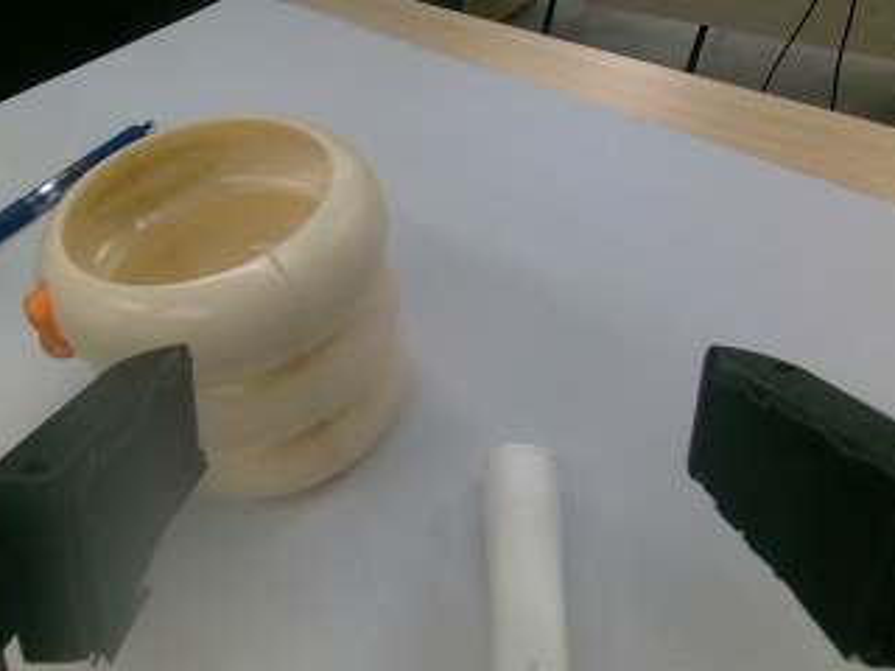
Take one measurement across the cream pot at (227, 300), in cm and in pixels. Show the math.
True span ≈ 12.4 cm
Opposite edges: (108, 160), (391, 415)
Span in the image = sqrt((391 - 108)^2 + (415 - 160)^2) = 381 px
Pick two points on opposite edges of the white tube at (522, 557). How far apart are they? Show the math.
True span ≈ 2.1 cm
Opposite edges: (488, 559), (564, 556)
Span in the image = sqrt((564 - 488)^2 + (559 - 556)^2) = 76 px
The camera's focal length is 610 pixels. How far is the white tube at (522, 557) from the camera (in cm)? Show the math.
Depth = focal length * true span / span in the image = 610 * 2.1 / 76 = 16.9 cm
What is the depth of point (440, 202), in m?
0.312
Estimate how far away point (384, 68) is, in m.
0.416
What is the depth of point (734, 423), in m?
0.086
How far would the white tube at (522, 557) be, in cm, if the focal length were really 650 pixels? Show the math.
Depth = focal length * true span / span in the image = 650 * 2.1 / 76 = 18.0 cm
